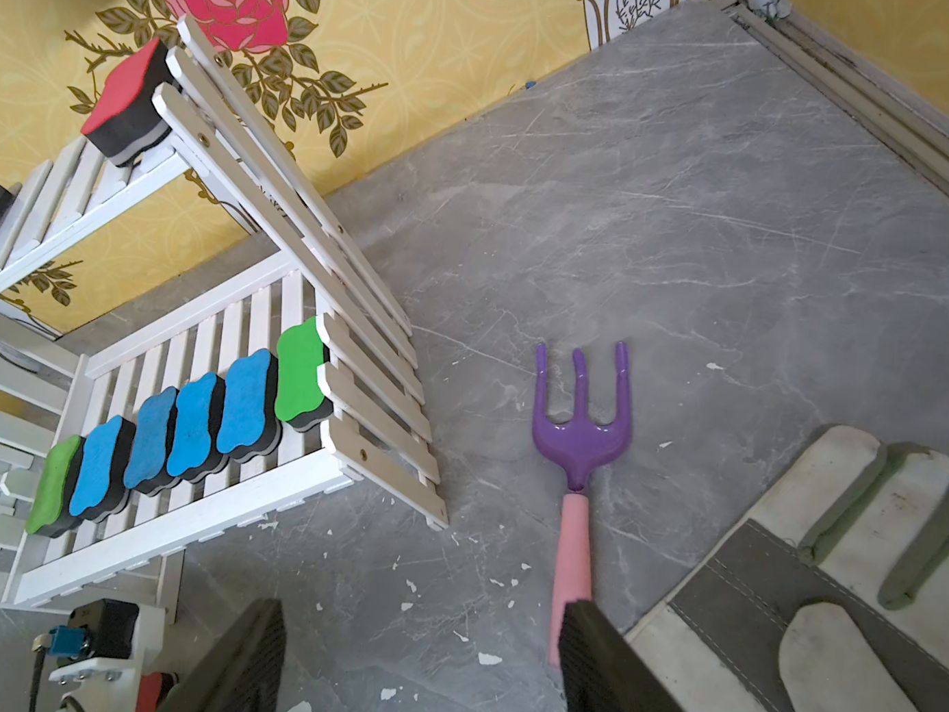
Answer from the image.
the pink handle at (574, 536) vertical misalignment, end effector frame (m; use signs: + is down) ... 0.147
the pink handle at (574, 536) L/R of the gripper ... right
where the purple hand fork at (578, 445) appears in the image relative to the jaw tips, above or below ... above
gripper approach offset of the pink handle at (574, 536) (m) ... 0.165
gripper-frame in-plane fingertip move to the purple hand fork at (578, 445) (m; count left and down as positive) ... [-0.122, 0.119]
